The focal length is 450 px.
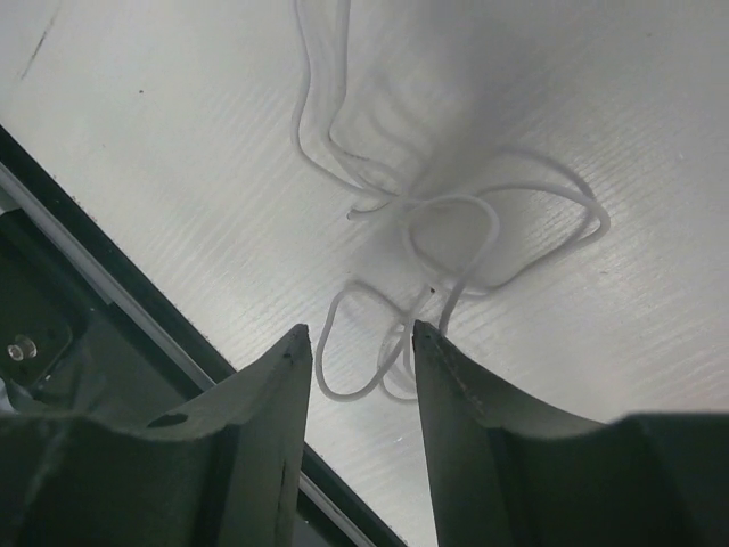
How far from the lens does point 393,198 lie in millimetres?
161

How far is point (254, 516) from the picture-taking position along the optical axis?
2.80 inches

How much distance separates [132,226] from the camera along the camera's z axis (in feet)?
0.650

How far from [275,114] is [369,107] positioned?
3.6cm

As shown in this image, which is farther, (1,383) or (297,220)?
(1,383)

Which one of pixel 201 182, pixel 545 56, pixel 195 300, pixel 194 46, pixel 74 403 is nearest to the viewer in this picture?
pixel 545 56

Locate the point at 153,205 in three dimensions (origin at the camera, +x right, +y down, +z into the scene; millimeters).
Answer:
(-92, -32, 191)

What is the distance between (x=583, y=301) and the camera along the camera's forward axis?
15.7cm

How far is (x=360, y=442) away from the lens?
0.695 feet

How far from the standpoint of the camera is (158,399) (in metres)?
0.235

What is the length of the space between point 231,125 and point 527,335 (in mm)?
137

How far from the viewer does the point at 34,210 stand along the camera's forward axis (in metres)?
0.214

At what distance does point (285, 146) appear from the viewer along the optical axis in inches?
6.45

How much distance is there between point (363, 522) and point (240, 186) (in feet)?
0.604

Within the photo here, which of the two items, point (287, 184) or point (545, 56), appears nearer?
point (545, 56)

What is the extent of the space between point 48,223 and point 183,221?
8.2 cm

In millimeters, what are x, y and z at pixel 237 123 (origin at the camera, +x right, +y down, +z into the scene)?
(-48, -58, 166)
